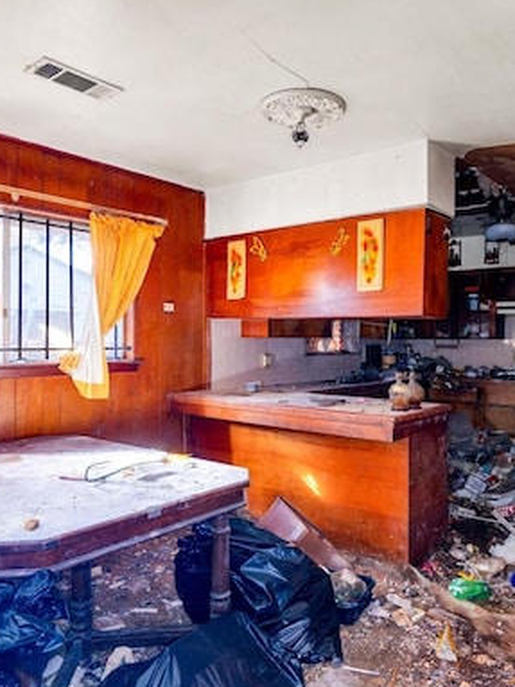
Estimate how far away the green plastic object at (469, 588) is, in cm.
282.4
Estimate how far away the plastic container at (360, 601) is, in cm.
256.2
